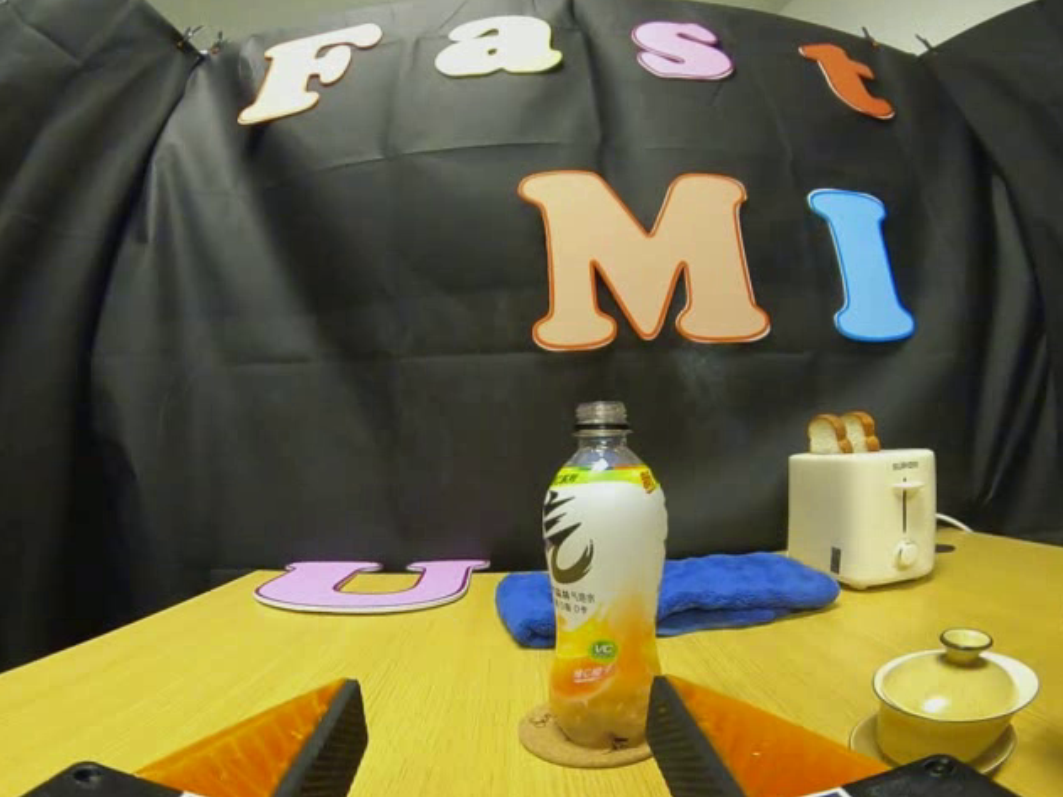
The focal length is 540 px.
Q1. If a robot asked for the item further left, in the camera's view, chose wrongly, which did it take, the lid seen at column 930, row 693 or the plastic bottle seen at column 608, row 496?
A1. The lid

Q2. Which way do you tap the lid, left or right in this view, to open the gap between it and the plastic bottle seen at column 608, row 496?
A2. Right

